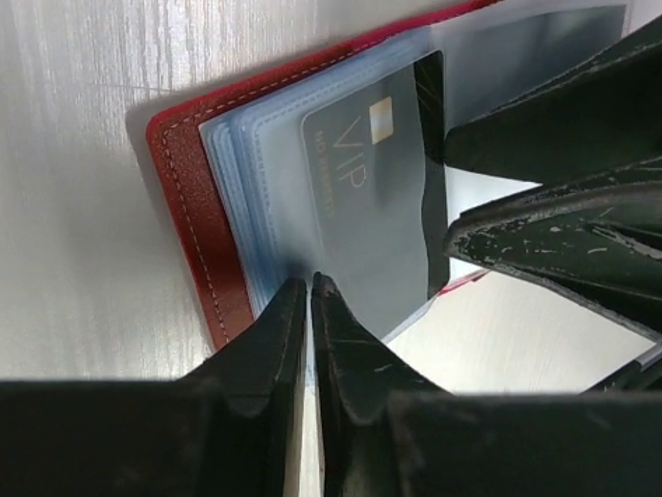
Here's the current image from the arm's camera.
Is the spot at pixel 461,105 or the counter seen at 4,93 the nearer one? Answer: The counter seen at 4,93.
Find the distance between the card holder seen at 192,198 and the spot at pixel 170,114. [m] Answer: roughly 0.02 m
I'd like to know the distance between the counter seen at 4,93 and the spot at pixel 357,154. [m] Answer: Straight line: 0.08 m.
